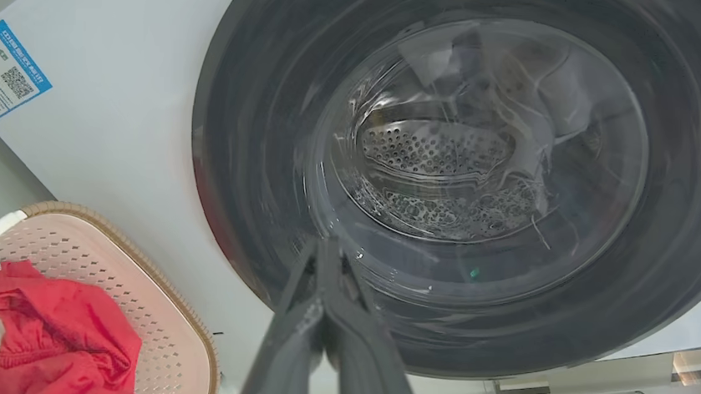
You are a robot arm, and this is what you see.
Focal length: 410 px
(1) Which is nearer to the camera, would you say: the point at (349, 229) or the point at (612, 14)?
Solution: point at (612, 14)
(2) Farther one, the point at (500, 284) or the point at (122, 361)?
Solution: point at (500, 284)
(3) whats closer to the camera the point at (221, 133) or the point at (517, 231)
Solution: point at (221, 133)
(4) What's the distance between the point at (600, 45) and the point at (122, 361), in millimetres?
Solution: 508
